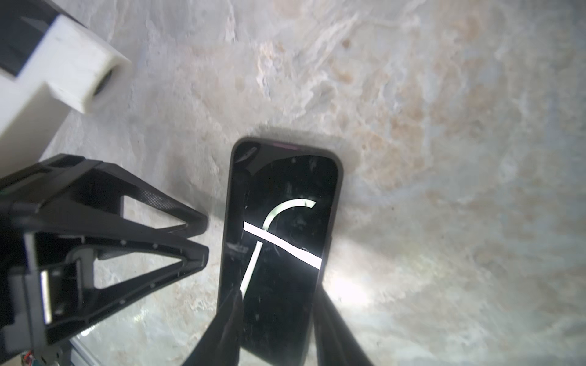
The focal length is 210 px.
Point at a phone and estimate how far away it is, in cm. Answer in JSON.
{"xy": [285, 178], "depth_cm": 13.1}
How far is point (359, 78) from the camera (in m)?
0.116
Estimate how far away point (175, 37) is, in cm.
15.9
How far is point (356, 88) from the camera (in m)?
0.117
